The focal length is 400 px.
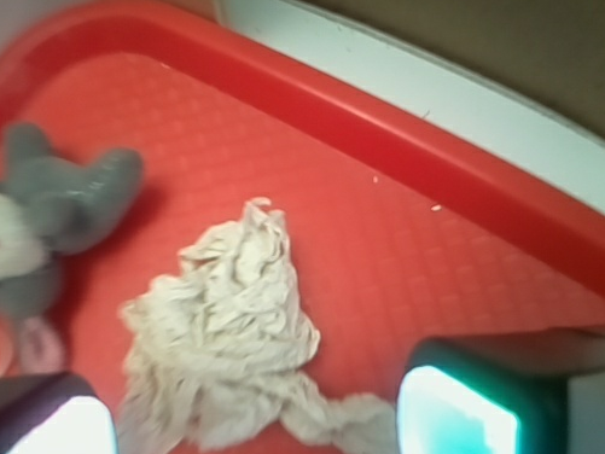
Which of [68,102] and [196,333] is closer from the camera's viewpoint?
[196,333]

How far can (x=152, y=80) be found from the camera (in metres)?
0.165

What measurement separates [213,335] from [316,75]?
101 millimetres

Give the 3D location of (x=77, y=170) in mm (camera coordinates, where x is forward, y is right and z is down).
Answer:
(121, -71, -18)

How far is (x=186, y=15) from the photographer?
159 mm

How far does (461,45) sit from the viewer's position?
170 mm

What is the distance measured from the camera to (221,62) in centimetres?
15.6

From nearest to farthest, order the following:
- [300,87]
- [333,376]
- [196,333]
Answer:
[196,333] → [333,376] → [300,87]

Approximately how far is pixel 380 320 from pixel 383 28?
0.128 metres

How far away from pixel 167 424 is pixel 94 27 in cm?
16.3

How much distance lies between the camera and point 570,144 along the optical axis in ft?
0.541

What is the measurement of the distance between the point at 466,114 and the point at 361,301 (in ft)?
0.297

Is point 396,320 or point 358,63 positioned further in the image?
point 358,63

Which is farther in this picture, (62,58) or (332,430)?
(62,58)

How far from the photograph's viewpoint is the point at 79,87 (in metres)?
0.164

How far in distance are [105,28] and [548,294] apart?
20.3 centimetres

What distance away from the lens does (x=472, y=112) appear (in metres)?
0.169

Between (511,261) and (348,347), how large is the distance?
6.5 cm

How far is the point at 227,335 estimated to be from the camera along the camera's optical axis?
0.105m

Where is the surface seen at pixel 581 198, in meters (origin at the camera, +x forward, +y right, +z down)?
(0.157, 0.107, -0.011)

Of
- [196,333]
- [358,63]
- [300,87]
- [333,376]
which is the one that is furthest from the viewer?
[358,63]

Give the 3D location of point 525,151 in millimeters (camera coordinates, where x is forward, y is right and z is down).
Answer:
(163, 88, -30)

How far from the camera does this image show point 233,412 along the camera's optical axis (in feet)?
0.344
